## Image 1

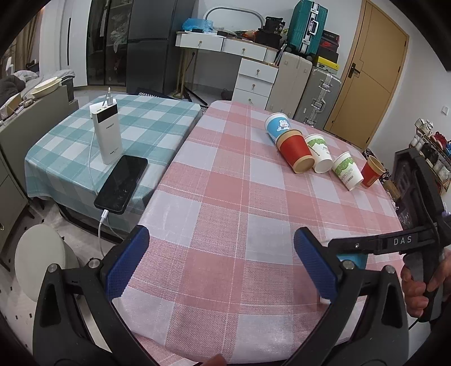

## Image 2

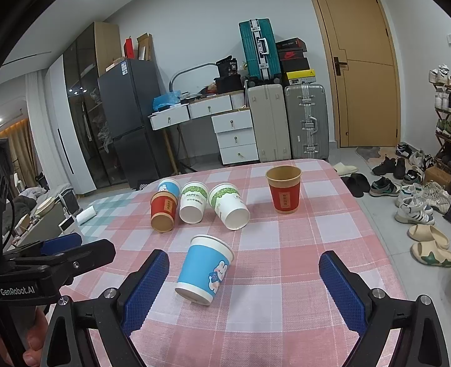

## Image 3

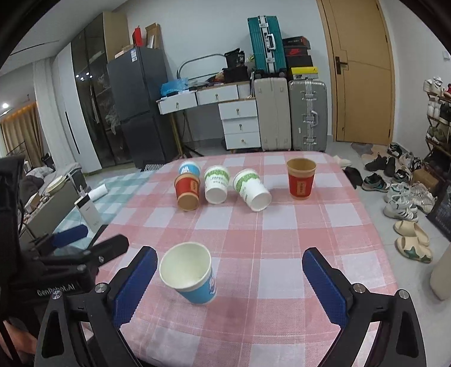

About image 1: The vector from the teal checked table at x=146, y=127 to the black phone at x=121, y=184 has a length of 28.9 centimeters.
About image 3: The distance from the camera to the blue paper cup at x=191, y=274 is 26.2 centimeters.
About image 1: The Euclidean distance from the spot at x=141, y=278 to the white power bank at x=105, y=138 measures 35.4 centimeters.
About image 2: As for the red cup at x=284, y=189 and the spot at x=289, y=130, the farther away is the spot at x=289, y=130.
